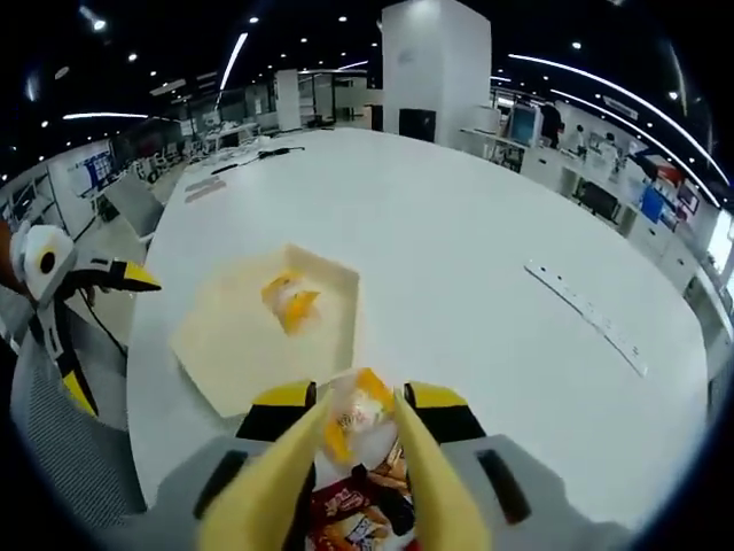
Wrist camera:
The cream hexagonal container @ column 224, row 344 — depth, in cm? Leave out the unit. 22.5
From the camera's point of view, is the spot at column 559, row 366 or the white worktop @ column 482, row 253 farther away? white worktop @ column 482, row 253
I want to know how far the spot at column 478, row 437 is from the camera. Measure in cm. Leave out the unit. 5.8
Pick the nearer of the spot at column 392, row 471 and the spot at column 449, row 208. spot at column 392, row 471
What's the depth to the spot at column 387, row 297, in cm? Leave out the unit. 28.4
how far is it the cream hexagonal container @ column 224, row 344 to the spot at column 478, row 437
Measure in cm. Leave out the unit. 25.2
Work out how far the spot at column 212, row 136 is from the camera's viewpoint. Measure in cm. Leave out the unit. 385.7
